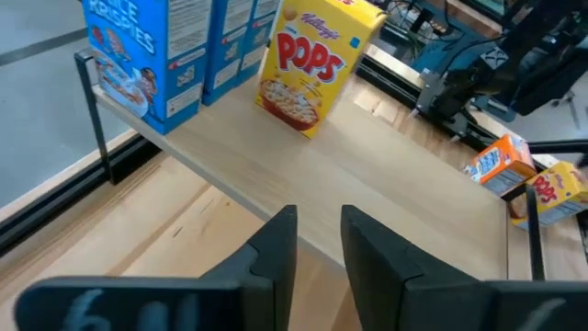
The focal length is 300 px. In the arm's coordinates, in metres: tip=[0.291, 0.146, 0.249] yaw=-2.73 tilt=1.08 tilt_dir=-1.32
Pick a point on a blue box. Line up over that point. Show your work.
Blue box: pixel (223, 44)
Where the gripper would land: (260, 306)
Error right in the image ≈ -0.058 m
Error up in the image ≈ 0.172 m
Image right, in the arm's axes = (cos(yaw), sin(yaw)) = (cos(-2.73), sin(-2.73)) = (-0.916, -0.400)
Image up, in the arm's axes = (-sin(yaw), cos(yaw)) = (0.400, -0.916)
Move = error right · image right + error up · image up = -0.058 · (-0.916, -0.400) + 0.172 · (0.400, -0.916) = (0.122, -0.134) m
Goal = tip + move = (0.291, 0.146) + (0.122, -0.134) = (0.413, 0.012) m
Distance to move = √(0.122² + (-0.134)²) = 0.181 m
Lined up before the move (within 0.02 m)? 0.181 ≥ 0.02, so no
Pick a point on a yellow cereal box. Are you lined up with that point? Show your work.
Yellow cereal box: pixel (325, 28)
Where the gripper would land: (260, 306)
Error right in the image ≈ 0.013 m
Error up in the image ≈ 0.171 m
Image right, in the arm's axes = (cos(yaw), sin(yaw)) = (cos(-2.73), sin(-2.73)) = (-0.916, -0.400)
Image up, in the arm's axes = (-sin(yaw), cos(yaw)) = (0.400, -0.916)
Move = error right · image right + error up · image up = 0.013 · (-0.916, -0.400) + 0.171 · (0.400, -0.916) = (0.056, -0.162) m
Goal = tip + move = (0.291, 0.146) + (0.056, -0.162) = (0.347, -0.016) m
Distance to move = √(0.056² + (-0.162)²) = 0.171 m
Lined up (within 0.02 m)? 0.171 ≥ 0.02, so no
